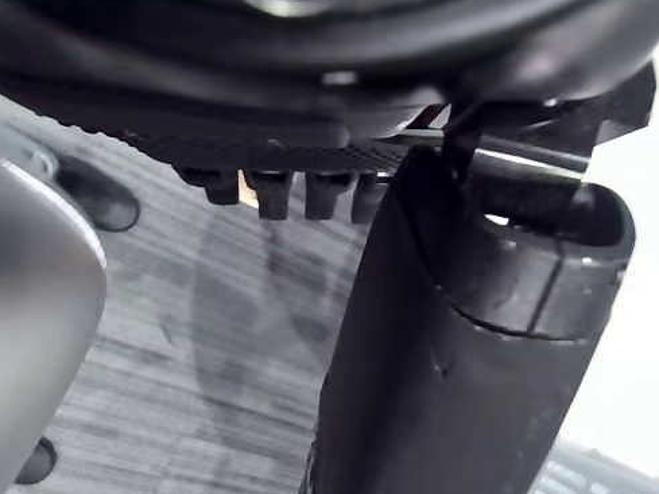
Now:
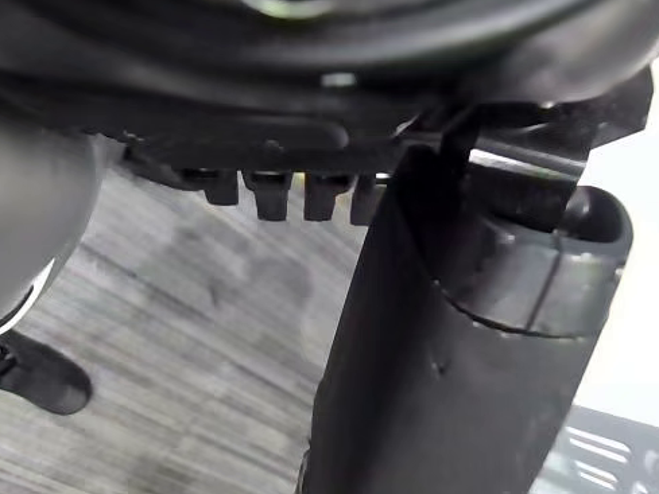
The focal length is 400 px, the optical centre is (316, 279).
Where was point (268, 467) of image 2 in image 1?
[258, 493]
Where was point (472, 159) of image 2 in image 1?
moved
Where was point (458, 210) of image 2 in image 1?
on the gripper
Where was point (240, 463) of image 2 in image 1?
out of view
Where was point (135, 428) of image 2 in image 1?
[110, 481]
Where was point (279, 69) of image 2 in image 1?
on the gripper
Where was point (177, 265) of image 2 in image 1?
[122, 310]
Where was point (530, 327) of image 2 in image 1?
on the gripper
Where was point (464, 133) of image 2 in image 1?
on the gripper
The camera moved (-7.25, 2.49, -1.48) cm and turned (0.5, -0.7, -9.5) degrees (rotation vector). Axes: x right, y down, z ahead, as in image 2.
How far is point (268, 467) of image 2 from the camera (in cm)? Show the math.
Match in image 1: (258, 493)
Lens distortion: small
Without the rotation = (258, 493) rotated by (-0.5, 0.7, 9.5) degrees = (228, 485)
Shift in x = 228 − 268 = -40 px
Pixels from centre = 228 − 316 = -88 px
Depth = (focal length × move right − pixels from centre × move ahead) / shift = (400 × (-7.25) − (-88) × (-1.48)) / (-40) = (-2900 − 130.24) / (-40) = -3030.24 / (-40) = 75.8 cm
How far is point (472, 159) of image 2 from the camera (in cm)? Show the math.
Match in image 1: it moved, so can't triangulate
Depth by eye ≈ 4.8 cm
